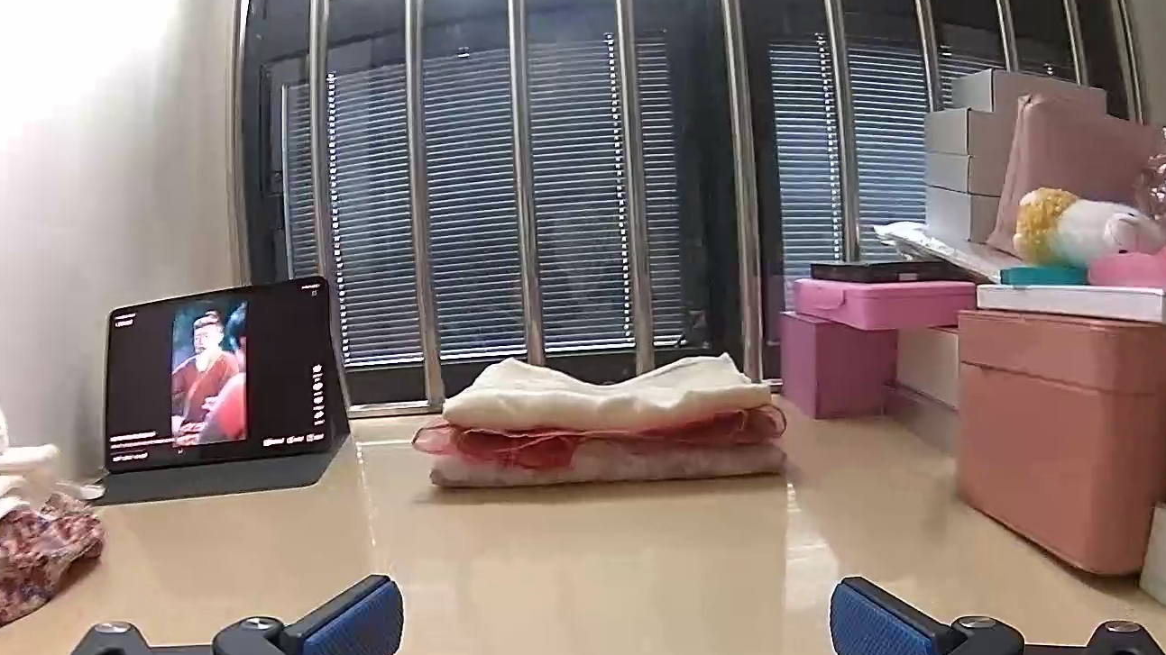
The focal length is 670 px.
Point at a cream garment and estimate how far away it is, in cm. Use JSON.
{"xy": [516, 397], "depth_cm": 51.6}
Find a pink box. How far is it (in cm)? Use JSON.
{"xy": [861, 304], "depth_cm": 55.5}
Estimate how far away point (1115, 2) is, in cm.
68.8
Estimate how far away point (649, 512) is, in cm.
45.3
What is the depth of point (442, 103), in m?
0.79
